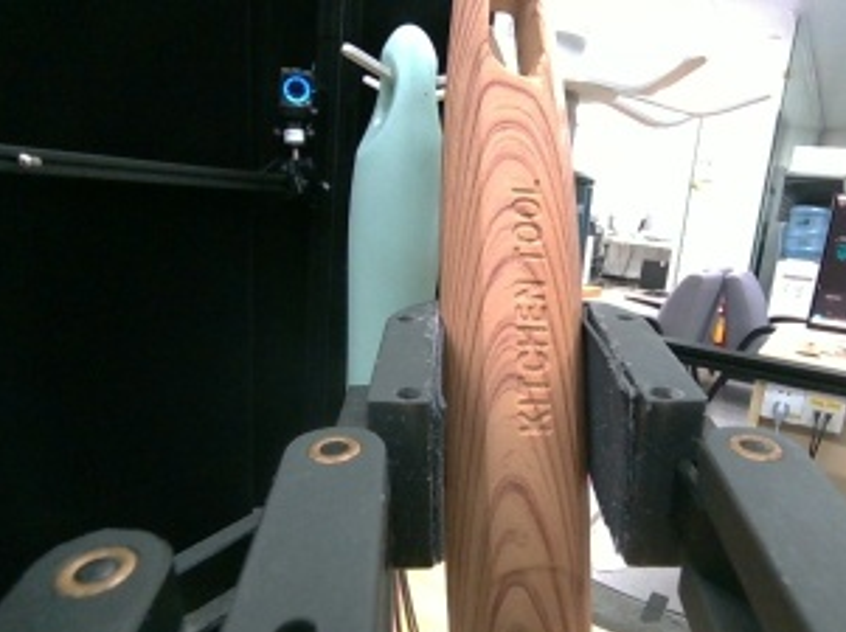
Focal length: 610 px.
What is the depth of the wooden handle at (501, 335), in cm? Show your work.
Actual size ≈ 2.0 cm
Endpoints: (448, 336), (577, 334)
Size in pixels = √((577 − 448)² + (336 − 334)²) = 129 px
Distance = focal length × actual size ÷ size in pixels = 610 × 2.0 ÷ 129 = 9.5 cm
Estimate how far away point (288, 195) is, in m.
1.333
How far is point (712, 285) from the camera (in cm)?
317.0
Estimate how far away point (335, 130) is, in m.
1.345
